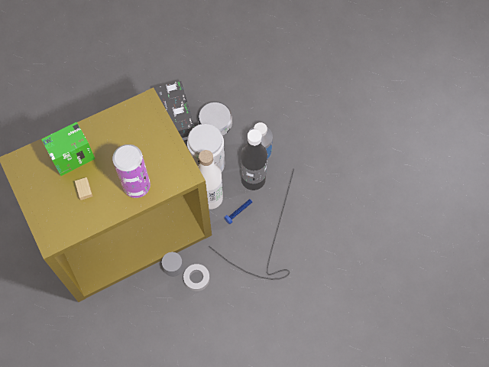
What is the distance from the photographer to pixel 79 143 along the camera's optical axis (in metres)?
1.419

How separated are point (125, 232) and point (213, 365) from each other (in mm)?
367

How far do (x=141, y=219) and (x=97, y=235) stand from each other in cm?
33.0

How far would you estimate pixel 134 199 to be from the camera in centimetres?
145.4

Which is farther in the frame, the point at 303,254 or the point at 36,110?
the point at 36,110

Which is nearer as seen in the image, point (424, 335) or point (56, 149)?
point (56, 149)

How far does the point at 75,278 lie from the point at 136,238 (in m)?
0.166

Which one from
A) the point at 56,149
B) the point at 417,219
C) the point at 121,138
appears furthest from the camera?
the point at 417,219

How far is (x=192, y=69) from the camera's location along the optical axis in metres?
1.944

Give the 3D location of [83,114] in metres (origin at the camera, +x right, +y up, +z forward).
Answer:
(-0.404, 0.174, 1.893)

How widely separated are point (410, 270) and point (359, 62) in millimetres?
566

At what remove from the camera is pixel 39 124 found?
1881mm

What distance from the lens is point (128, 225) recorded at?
175.7 cm

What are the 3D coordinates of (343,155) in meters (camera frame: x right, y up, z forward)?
(0.243, 0.068, 1.848)

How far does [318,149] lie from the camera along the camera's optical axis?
1855mm

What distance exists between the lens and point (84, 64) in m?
1.950

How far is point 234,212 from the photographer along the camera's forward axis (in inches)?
69.78

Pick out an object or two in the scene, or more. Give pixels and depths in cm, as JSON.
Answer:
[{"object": "jar", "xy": [206, 141], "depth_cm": 170.6}, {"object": "bottle", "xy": [211, 178], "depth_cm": 164.9}]
